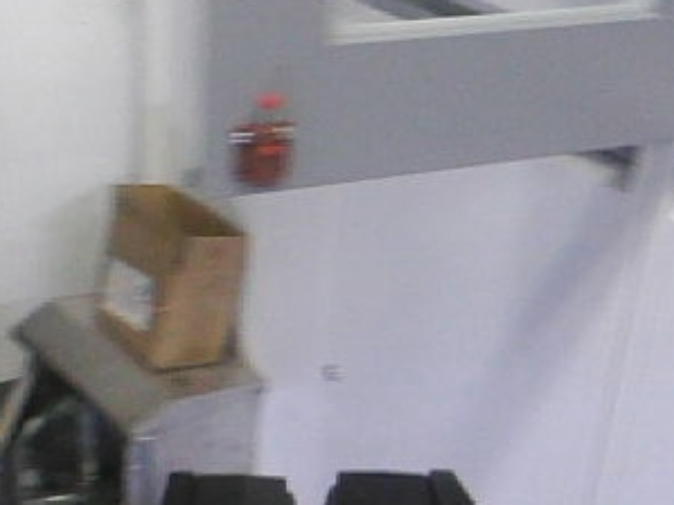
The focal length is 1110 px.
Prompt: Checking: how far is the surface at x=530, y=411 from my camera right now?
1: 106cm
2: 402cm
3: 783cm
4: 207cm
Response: 1

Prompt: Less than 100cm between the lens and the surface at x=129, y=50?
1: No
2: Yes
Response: 1

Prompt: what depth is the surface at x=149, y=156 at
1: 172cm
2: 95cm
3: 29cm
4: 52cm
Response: 1

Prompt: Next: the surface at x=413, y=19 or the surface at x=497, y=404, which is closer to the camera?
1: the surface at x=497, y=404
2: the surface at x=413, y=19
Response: 2

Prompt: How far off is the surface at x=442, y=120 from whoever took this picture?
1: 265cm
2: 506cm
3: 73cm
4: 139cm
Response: 3

